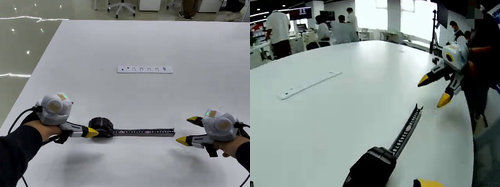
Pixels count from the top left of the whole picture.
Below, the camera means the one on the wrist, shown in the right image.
Input: What is the depth value of the surface at (452,79)?
(A) 267 cm
(B) 139 cm
(C) 73 cm
(D) 38 cm
Output: D
Input: In the actual world, the surface at (452,79) is how far from the surface at (416,101)?
(A) 7 cm
(B) 15 cm
(C) 23 cm
(D) 10 cm
Output: B
Input: As seen in the photo, which lies farther from the camera: the surface at (455,113) or the surface at (361,133)?
(A) the surface at (361,133)
(B) the surface at (455,113)
Output: B
Input: Which object lies further away from the lens, the surface at (373,19) or the surface at (416,101)?
(A) the surface at (373,19)
(B) the surface at (416,101)
Output: A
Input: Judging from the image, how far is the surface at (455,113) from the surface at (437,110)?
(A) 93 cm
(B) 43 cm
(C) 10 cm
(D) 20 cm
Output: C
Input: Distance, the surface at (373,19) to the surface at (361,133)?
(A) 1021 cm
(B) 627 cm
Output: B
Input: From this vantage point, how far off is the surface at (251,107)?
(A) 56 cm
(B) 31 cm
Output: B
Input: How far away from the viewer does the surface at (437,110) sit?
(A) 44 cm
(B) 24 cm
Output: A
